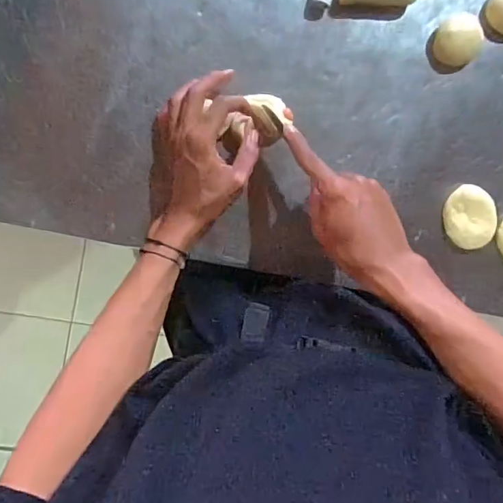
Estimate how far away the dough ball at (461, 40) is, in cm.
53.4
